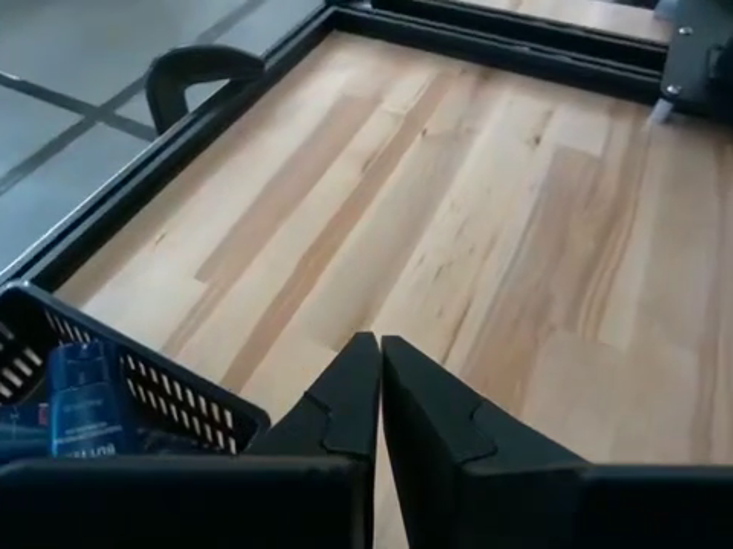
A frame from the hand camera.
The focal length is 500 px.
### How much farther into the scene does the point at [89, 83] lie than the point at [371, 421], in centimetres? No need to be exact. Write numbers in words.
One hundred eighty-eight centimetres

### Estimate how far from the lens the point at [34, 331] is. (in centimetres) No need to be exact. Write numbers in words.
Twenty-four centimetres

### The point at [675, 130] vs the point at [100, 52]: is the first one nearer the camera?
Yes

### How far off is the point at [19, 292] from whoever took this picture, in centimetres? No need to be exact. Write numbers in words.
Twenty-three centimetres

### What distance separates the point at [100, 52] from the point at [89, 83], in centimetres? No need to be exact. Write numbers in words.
Twenty-five centimetres

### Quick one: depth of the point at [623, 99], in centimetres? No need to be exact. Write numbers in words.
Forty-four centimetres

